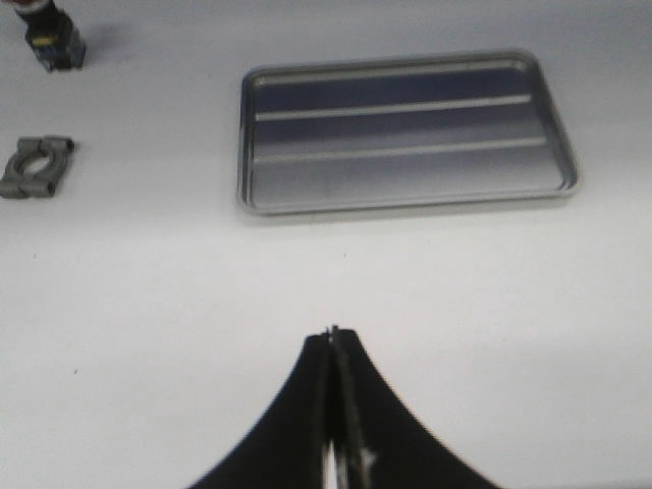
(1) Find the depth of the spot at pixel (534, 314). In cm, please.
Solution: 30.4 cm.
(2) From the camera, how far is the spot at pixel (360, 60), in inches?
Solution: 16.7 in.
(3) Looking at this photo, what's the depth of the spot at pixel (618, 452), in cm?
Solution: 26.4 cm.
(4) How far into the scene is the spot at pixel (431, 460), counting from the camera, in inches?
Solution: 2.6 in.
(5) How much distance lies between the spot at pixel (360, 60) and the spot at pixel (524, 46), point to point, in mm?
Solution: 137 mm.
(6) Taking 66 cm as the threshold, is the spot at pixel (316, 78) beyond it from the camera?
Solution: No.
